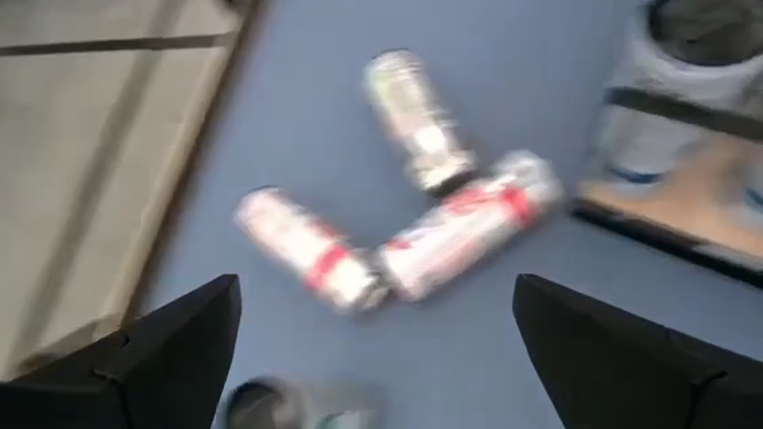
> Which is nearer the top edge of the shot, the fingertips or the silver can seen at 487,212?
the silver can seen at 487,212
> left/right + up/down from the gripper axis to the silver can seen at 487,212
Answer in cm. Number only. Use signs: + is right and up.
(10.7, -5.8)
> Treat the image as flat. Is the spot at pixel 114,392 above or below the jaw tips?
below
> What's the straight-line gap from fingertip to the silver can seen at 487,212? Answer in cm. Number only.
25.8
